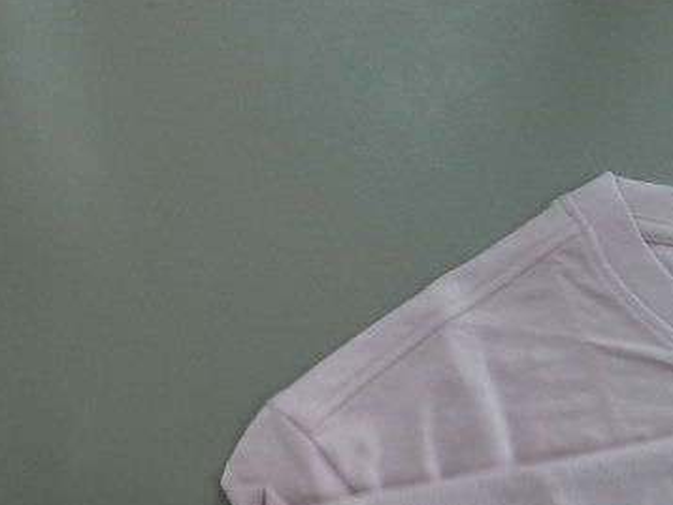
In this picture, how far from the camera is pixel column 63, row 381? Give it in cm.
28
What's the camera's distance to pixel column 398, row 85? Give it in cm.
35
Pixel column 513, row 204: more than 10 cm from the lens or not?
Yes.
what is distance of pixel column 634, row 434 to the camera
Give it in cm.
29
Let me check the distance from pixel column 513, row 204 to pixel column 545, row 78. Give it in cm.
6
